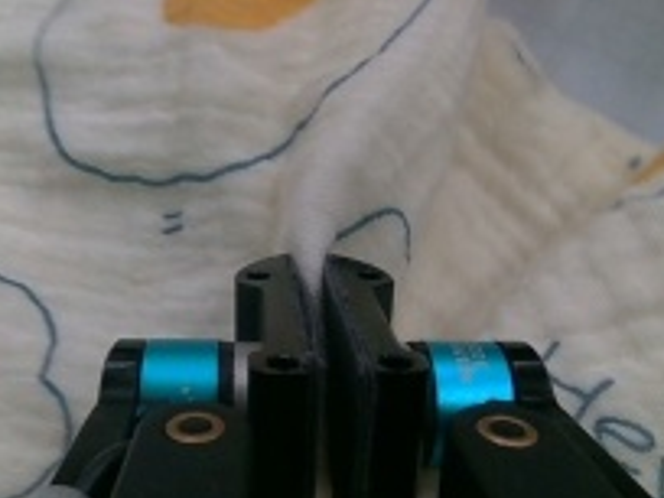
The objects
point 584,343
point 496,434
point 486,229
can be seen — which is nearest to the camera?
point 496,434

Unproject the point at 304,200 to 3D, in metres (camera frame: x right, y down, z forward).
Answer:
(-0.005, -0.008, 0.115)

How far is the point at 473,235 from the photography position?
13.0 cm

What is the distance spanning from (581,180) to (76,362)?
0.10 m

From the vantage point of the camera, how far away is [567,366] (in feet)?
0.35

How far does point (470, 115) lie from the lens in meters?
0.15

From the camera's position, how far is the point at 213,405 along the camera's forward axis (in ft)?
0.24

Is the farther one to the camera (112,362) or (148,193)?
(148,193)

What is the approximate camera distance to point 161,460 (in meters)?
0.06

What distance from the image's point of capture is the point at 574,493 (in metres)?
0.06

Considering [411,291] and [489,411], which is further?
[411,291]

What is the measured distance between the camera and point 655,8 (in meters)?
0.19

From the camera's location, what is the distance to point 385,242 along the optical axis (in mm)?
120

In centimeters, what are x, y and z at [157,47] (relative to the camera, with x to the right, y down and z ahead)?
(-3.6, -4.2, 14.4)

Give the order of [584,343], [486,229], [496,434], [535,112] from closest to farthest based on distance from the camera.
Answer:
[496,434], [584,343], [486,229], [535,112]

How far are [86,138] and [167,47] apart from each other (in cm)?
3.1

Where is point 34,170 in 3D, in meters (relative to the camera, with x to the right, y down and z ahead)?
(-0.052, -0.014, 0.119)

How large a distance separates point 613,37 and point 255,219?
0.11 meters

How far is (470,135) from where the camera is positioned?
150mm

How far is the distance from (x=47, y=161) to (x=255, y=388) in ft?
0.22

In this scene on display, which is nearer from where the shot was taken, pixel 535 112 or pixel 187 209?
pixel 187 209

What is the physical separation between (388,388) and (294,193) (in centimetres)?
4.9

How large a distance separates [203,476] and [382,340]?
29 mm
